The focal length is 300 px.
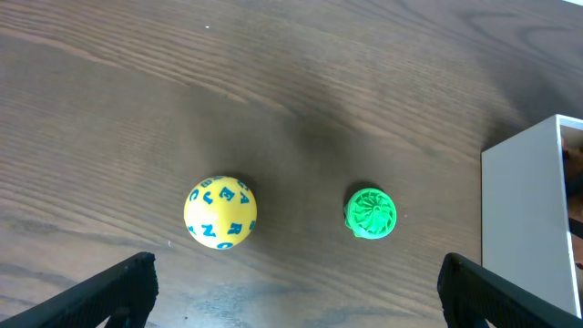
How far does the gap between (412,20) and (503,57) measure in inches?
5.66

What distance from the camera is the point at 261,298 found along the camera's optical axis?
28.8 cm

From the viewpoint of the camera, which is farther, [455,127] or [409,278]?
[455,127]

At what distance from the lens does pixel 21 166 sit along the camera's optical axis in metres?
0.302

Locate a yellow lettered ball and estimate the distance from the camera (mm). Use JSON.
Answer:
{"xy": [220, 212], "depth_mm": 248}

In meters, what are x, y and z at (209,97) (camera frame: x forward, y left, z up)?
(0.353, 0.100, 0.081)

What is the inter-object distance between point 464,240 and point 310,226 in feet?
0.579

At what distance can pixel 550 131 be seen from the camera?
0.275m

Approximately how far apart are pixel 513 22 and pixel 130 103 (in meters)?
0.561

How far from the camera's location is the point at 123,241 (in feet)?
0.950

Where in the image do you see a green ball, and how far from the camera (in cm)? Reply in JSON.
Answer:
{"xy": [371, 213], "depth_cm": 30.1}

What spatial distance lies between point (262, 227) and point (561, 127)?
0.305m

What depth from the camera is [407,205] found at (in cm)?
33.7

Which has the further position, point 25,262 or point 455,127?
point 455,127

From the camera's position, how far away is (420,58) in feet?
1.341

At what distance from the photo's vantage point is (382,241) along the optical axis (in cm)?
32.0

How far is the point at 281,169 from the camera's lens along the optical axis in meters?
0.334

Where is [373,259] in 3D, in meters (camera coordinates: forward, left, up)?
(0.313, -0.084, -0.100)

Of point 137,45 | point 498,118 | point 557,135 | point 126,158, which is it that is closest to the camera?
point 557,135
